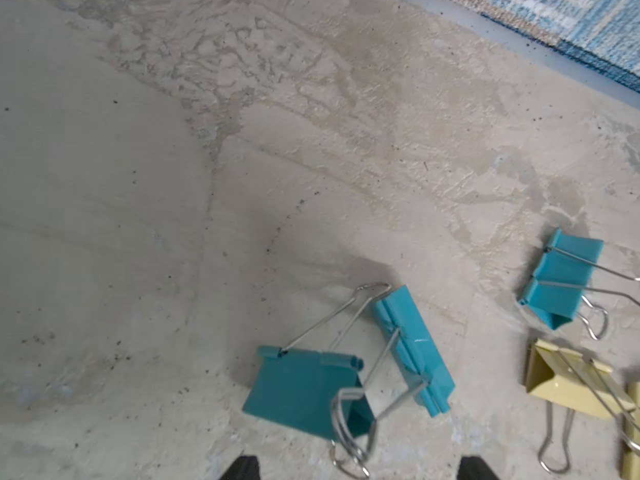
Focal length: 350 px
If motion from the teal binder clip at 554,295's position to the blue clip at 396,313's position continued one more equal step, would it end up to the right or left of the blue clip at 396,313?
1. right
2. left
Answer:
2. left
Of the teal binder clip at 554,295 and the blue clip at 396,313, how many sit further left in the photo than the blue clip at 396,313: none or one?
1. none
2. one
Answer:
1. none
